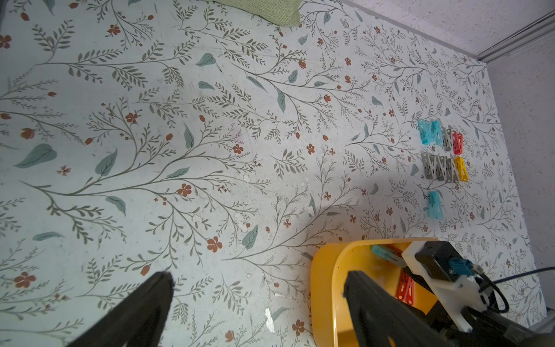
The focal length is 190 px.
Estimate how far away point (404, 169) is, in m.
0.425
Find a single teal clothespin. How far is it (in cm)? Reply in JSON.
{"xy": [434, 204], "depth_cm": 44.2}
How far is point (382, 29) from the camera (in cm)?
48.1
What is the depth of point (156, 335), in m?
0.079
